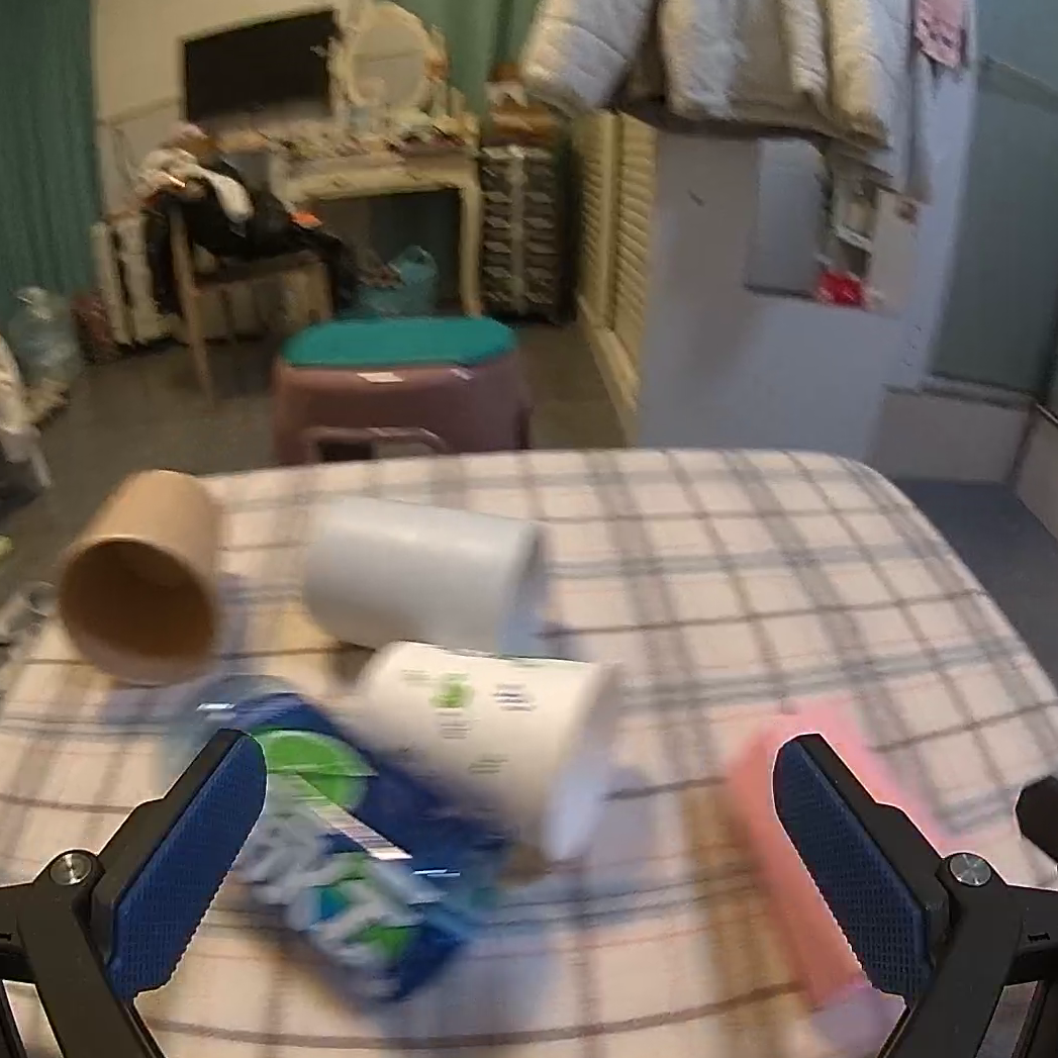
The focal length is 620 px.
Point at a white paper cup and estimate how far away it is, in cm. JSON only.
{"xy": [391, 573], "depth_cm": 25.7}
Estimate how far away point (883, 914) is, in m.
0.06
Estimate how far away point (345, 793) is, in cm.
16.4
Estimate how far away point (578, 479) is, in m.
0.42
